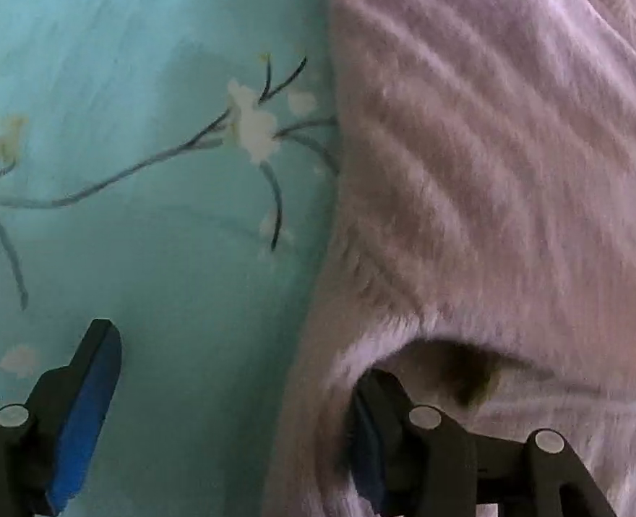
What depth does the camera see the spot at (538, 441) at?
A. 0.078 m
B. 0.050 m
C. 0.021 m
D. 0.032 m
A. 0.078 m

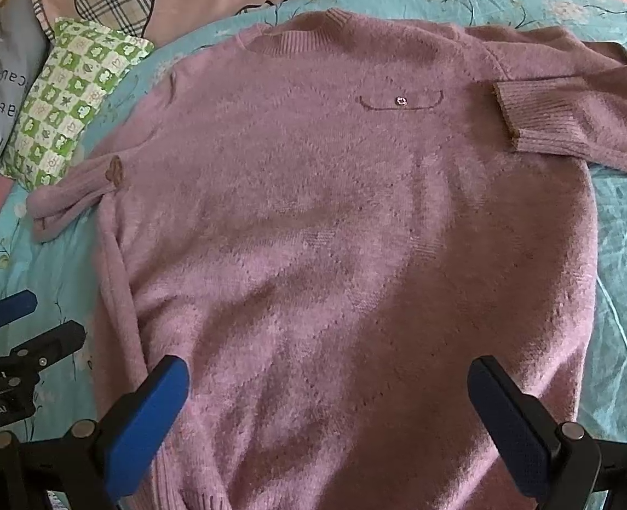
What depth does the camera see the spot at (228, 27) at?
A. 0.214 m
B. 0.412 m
B. 0.412 m

